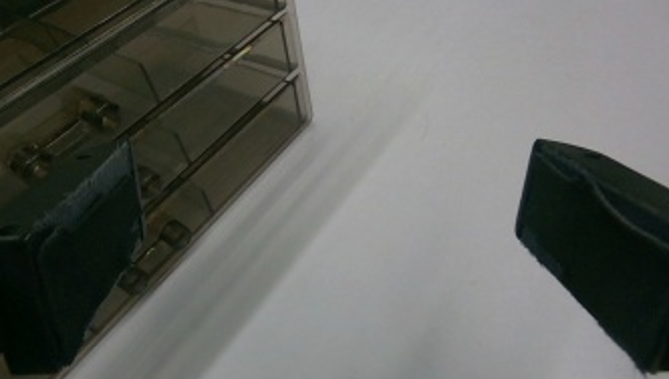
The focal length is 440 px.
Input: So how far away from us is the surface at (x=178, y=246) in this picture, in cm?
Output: 19.1cm
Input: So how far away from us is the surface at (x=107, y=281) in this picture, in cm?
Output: 7.9cm
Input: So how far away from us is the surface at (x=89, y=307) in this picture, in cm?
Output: 7.3cm
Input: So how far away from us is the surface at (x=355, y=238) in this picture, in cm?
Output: 19.8cm
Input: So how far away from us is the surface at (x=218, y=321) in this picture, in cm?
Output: 17.6cm
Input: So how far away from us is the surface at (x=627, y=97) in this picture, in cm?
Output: 24.3cm
